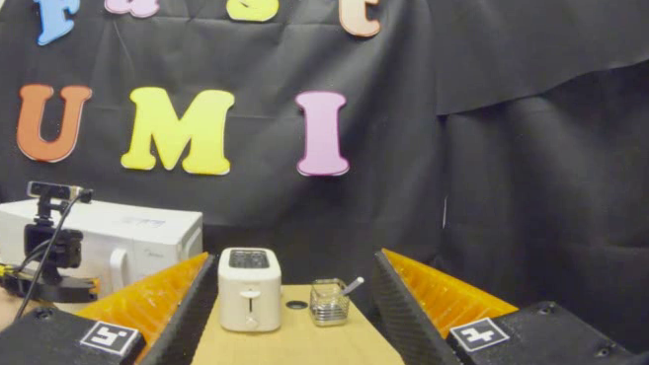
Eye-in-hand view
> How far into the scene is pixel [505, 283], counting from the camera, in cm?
75.2 centimetres
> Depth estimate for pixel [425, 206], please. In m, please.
1.057 metres
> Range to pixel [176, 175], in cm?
89.6 centimetres
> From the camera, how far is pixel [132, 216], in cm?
60.7 centimetres
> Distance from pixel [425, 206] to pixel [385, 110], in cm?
39.9 centimetres
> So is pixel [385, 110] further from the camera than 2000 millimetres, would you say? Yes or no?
No
